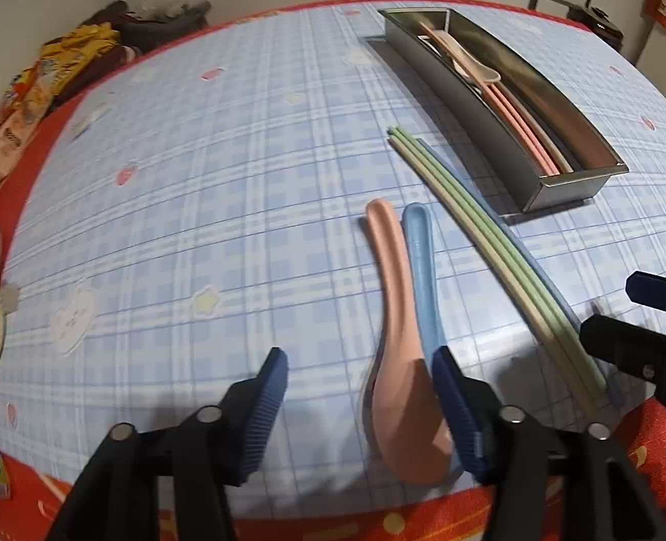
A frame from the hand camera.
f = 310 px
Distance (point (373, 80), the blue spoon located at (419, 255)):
7 inches
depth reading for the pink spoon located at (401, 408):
5 inches
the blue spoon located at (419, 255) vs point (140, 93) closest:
The blue spoon located at (419, 255)
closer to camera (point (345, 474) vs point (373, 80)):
Point (345, 474)
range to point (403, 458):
5 inches
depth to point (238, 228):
8 inches
